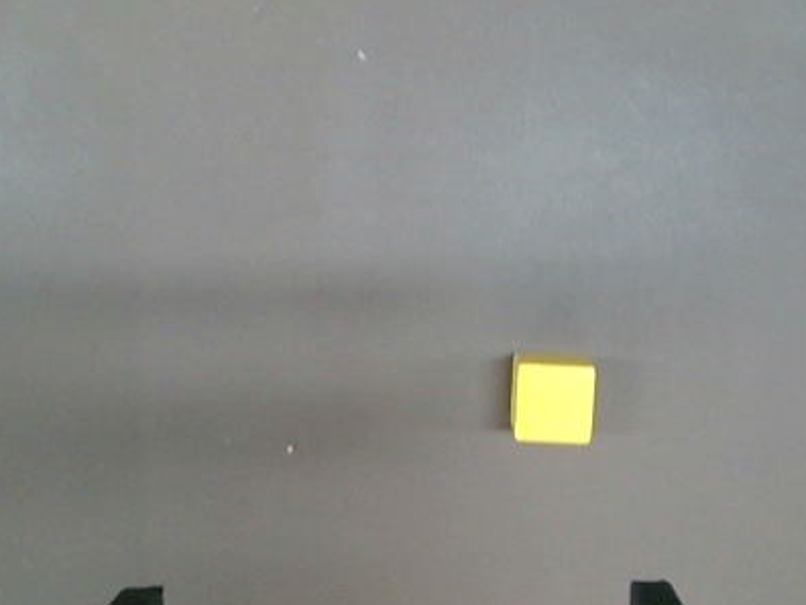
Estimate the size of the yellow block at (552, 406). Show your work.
Real span ≈ 5.6 cm
Opposite edges: (550, 443), (555, 355)
Apparent span = √((555 − 550)² + (443 − 355)²) = 88 px
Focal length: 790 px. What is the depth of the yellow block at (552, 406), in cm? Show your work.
Depth = focal length × real span ÷ apparent span = 790 × 5.6 ÷ 88 = 50.3 cm
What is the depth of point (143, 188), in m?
0.539
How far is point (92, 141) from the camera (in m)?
0.536
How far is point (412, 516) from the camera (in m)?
0.559
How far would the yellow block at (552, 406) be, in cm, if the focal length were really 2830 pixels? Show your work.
Depth = focal length × real span ÷ apparent span = 2830 × 5.6 ÷ 88 = 180.1 cm
